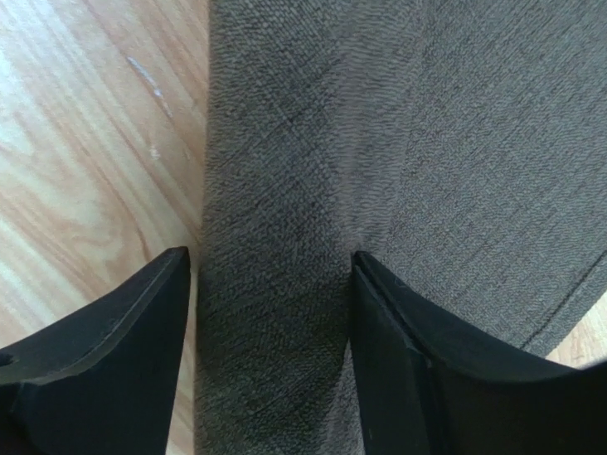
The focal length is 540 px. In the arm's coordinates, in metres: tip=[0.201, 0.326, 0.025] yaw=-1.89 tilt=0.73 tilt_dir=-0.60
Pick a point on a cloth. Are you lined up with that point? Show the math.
Cloth: at (488, 95)
Going straight down, the gripper lands at: (263, 264)
Error right in the image ≈ 0.074 m
Error up in the image ≈ 0.047 m
Image right, in the arm's axes = (cos(yaw), sin(yaw)) = (cos(-1.89), sin(-1.89)) = (-0.314, -0.949)
Image up, in the arm's axes = (-sin(yaw), cos(yaw)) = (0.949, -0.314)
Move = error right · image right + error up · image up = 0.074 · (-0.314, -0.949) + 0.047 · (0.949, -0.314) = (0.021, -0.085) m
Goal = tip + move = (0.201, 0.326) + (0.021, -0.085) = (0.222, 0.241) m
Distance to move = √(0.021² + (-0.085)²) = 0.088 m
Lined up (within 0.02 m)? 0.088 ≥ 0.02, so no
